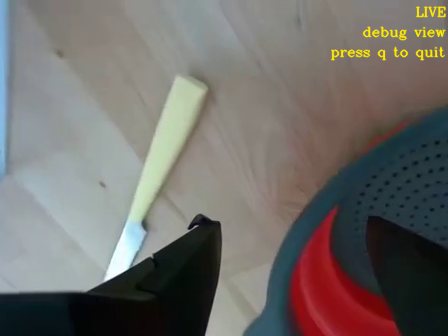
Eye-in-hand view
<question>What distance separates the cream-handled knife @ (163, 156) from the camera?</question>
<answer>The depth at the cream-handled knife @ (163, 156) is 0.190 metres.</answer>
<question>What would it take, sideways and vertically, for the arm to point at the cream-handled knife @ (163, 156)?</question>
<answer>The sideways and vertical offset from the gripper's axis to the cream-handled knife @ (163, 156) is 0.073 metres to the left and 0.001 metres up.</answer>
